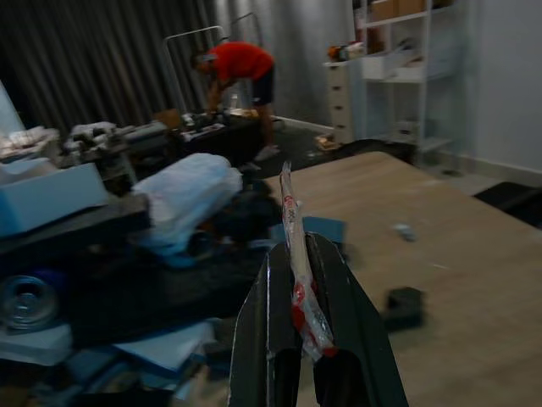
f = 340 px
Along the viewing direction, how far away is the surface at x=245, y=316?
7.5 cm.
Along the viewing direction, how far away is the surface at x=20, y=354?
29.3 cm.
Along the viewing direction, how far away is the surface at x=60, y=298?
32.7 cm.
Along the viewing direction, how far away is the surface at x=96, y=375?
30.2 cm.
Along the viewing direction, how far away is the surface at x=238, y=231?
44.9 cm.
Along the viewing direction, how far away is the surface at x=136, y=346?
31.0 cm.
